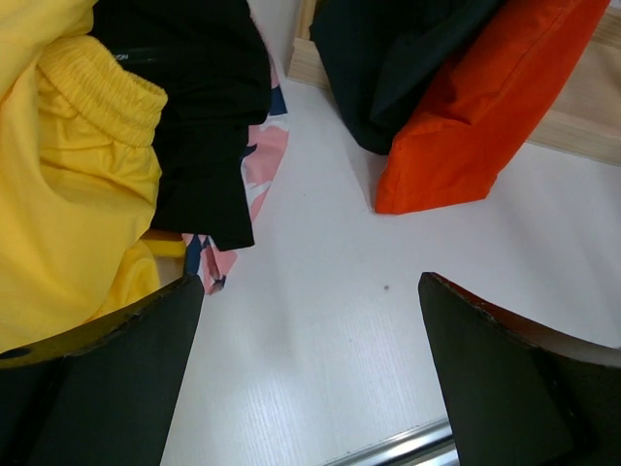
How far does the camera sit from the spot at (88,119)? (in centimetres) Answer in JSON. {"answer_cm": 27.8}
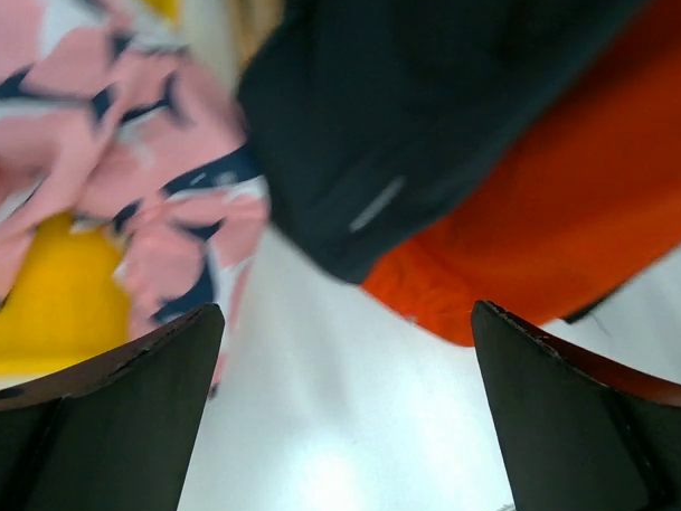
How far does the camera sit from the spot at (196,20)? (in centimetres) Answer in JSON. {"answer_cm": 49.2}
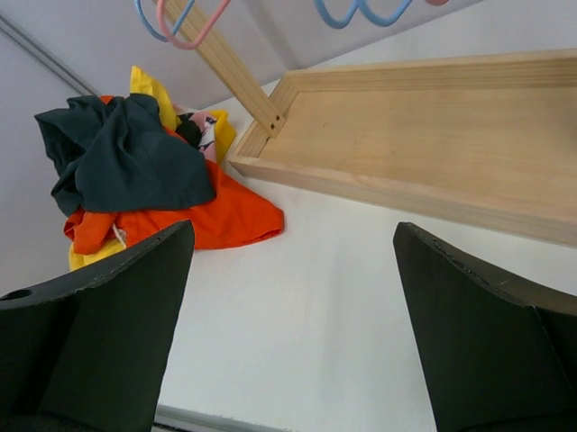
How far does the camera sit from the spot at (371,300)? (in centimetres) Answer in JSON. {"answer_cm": 46.2}
